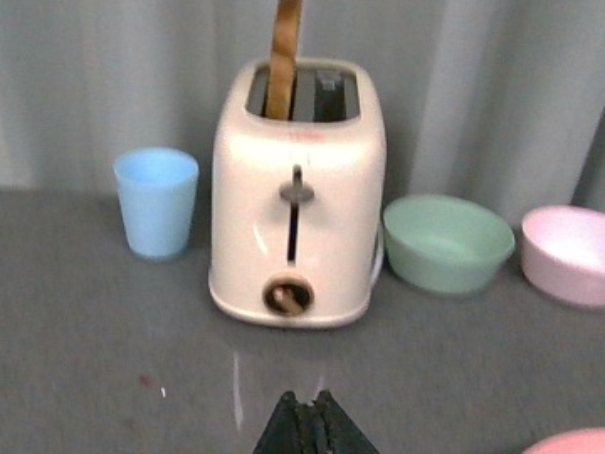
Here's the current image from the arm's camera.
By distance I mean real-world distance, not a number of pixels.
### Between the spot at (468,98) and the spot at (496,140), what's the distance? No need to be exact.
I'd say 71 millimeters.

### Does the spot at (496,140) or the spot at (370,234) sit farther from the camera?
Looks like the spot at (496,140).

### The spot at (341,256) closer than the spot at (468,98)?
Yes

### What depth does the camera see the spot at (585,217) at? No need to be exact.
The camera is 703 millimeters from the spot at (585,217).

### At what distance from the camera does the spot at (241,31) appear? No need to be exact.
That's 676 millimeters.

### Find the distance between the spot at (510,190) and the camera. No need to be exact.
743 millimeters, roughly.

